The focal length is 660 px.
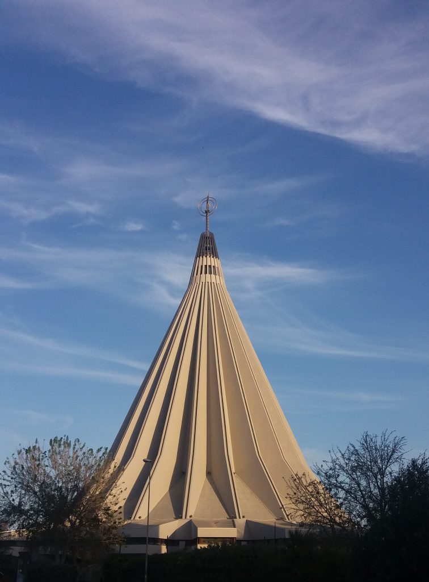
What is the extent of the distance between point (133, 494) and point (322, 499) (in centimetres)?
1327

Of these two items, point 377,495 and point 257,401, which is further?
point 257,401

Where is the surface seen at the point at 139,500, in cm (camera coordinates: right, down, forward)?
(-406, 1138, 3584)

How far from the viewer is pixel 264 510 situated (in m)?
36.4

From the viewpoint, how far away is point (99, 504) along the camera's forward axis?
30.8 metres

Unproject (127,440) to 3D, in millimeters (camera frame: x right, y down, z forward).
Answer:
(-5438, 9300, 41125)

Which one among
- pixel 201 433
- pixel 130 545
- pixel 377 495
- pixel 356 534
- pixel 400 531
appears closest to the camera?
pixel 400 531

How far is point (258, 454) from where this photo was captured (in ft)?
129

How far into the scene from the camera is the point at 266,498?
121 feet

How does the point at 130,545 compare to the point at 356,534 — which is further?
the point at 130,545

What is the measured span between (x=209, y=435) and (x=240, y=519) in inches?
310

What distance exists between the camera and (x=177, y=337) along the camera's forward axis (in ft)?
148

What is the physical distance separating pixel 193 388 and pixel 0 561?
15160mm

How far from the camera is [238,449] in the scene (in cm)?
4056

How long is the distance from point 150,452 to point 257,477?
6777mm

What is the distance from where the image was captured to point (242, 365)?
44.3 meters

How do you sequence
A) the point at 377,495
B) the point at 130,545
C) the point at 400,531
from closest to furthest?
the point at 400,531 < the point at 377,495 < the point at 130,545

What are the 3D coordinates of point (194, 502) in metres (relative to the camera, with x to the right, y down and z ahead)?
(-1.09, 11.74, 36.59)

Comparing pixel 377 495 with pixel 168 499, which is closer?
pixel 377 495

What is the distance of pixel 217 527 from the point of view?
3334 centimetres

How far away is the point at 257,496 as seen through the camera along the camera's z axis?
3766 centimetres

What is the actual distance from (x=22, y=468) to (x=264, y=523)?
1211 cm

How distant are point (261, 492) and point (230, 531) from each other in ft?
16.4
